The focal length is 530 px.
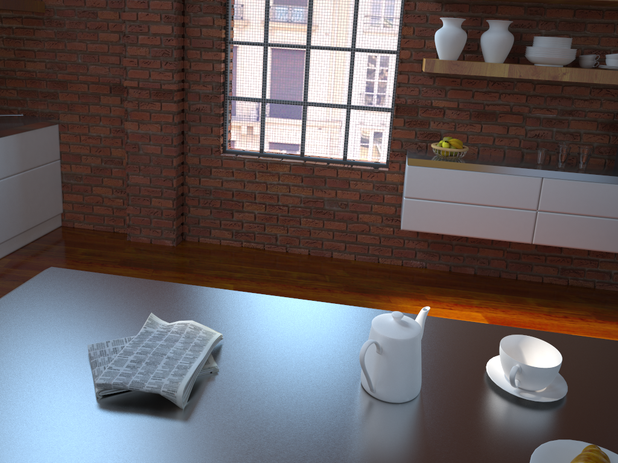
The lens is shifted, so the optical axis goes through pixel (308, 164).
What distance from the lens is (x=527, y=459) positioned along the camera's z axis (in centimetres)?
87

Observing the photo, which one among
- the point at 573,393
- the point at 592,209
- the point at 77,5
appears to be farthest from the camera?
the point at 77,5

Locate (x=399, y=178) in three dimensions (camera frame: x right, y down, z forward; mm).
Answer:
(629, 98, 3702)

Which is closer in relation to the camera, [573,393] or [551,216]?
[573,393]

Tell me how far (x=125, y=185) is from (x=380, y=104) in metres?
4.12

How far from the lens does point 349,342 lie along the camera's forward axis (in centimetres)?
118

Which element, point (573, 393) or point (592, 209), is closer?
point (573, 393)

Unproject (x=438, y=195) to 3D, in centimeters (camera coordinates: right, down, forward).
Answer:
(81, 19, 334)

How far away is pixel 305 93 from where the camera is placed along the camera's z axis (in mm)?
3763

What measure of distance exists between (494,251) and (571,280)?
1.84 feet

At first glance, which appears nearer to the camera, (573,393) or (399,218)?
(573,393)

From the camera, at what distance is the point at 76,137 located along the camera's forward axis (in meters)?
4.03

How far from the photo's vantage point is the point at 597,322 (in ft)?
10.4

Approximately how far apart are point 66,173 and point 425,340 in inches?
143

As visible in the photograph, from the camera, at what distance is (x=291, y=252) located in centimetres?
395

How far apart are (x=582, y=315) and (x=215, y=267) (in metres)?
2.35

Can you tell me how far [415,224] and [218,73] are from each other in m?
1.71

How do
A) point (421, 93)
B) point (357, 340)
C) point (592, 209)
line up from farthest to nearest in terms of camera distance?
1. point (421, 93)
2. point (592, 209)
3. point (357, 340)

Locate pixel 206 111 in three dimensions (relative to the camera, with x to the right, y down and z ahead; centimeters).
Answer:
(-74, -39, 382)

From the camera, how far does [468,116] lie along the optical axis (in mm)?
3533

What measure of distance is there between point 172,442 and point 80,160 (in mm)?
3589

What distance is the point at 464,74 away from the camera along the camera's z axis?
10.3 feet

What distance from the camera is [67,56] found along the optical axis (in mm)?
3899
